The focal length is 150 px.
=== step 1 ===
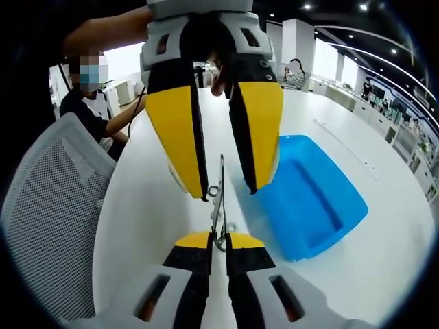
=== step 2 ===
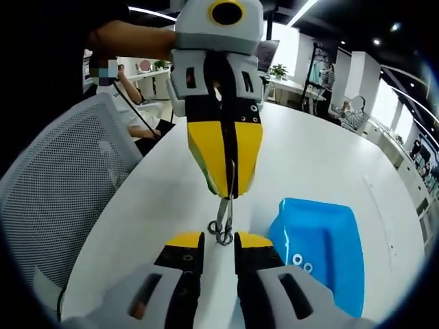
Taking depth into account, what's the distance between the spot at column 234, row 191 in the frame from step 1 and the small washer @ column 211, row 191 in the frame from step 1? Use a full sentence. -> The small washer @ column 211, row 191 in the frame from step 1 lies at a distance from the spot at column 234, row 191 in the frame from step 1 of about 31mm.
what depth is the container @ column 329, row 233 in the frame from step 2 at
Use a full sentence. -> Measured from the camera, the container @ column 329, row 233 in the frame from step 2 is 155mm away.
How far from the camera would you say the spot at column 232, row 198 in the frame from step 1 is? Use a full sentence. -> Looking through the camera, the spot at column 232, row 198 in the frame from step 1 is about 192mm away.
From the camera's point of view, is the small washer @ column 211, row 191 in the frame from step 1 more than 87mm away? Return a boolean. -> true
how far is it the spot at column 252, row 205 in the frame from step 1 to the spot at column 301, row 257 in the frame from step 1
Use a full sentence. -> The estimated distance from the spot at column 301, row 257 in the frame from step 1 to the spot at column 252, row 205 in the frame from step 1 is 97mm.
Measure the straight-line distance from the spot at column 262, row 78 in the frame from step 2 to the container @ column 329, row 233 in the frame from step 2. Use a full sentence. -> The estimated distance from the container @ column 329, row 233 in the frame from step 2 to the spot at column 262, row 78 in the frame from step 2 is 746mm.
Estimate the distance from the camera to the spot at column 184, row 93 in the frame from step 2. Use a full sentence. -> Measured from the camera, the spot at column 184, row 93 in the frame from step 2 is 88mm away.
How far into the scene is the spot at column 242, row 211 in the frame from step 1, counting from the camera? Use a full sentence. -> The z-distance from the camera to the spot at column 242, row 211 in the frame from step 1 is 176mm.
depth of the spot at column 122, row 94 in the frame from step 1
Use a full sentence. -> Seen from the camera, the spot at column 122, row 94 in the frame from step 1 lies at a depth of 2847mm.
